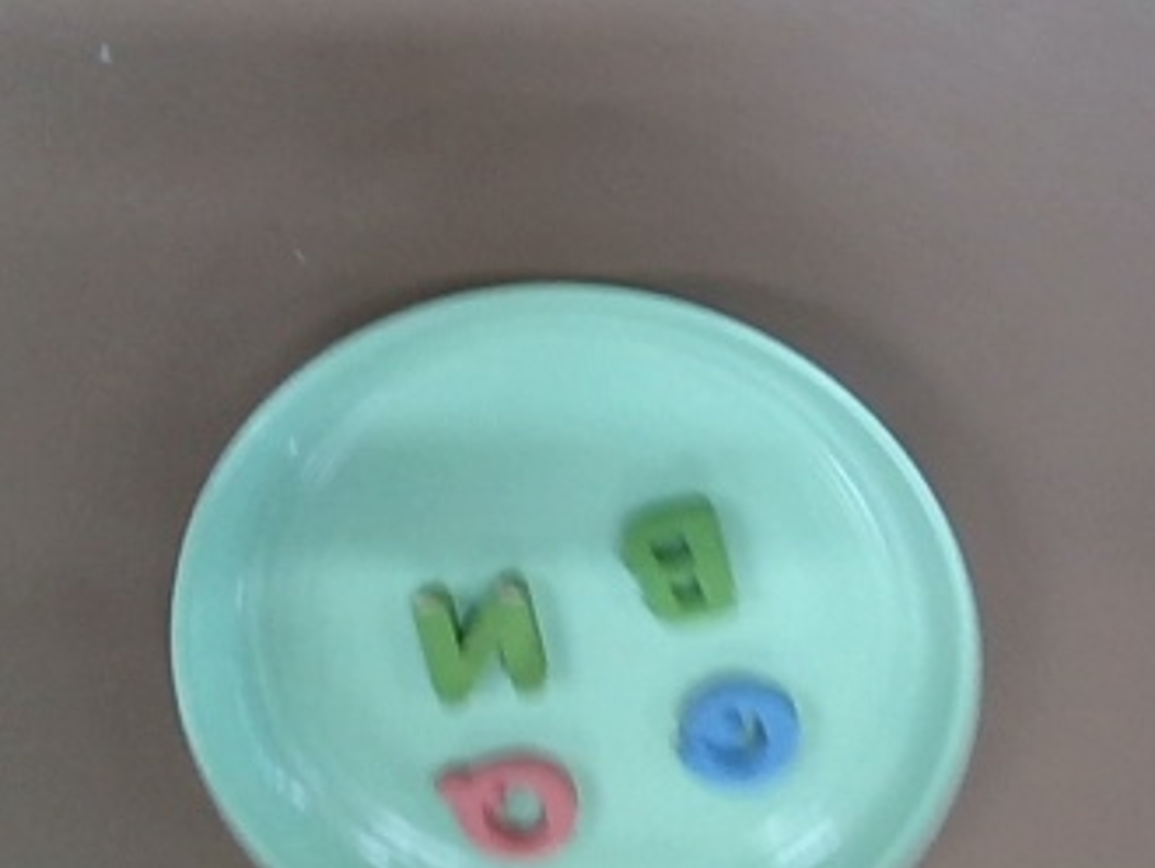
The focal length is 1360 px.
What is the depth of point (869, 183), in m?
0.318
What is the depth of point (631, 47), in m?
0.310
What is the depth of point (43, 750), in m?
0.373
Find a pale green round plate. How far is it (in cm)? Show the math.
Location: (579, 628)
Opposite edges: (173, 647), (978, 647)
Size in pixels = 978 − 173 = 805 px
Real size ≈ 19.7 cm
Distance = focal length × real size / size in pixels = 1360 × 19.7 / 805 = 33.3 cm
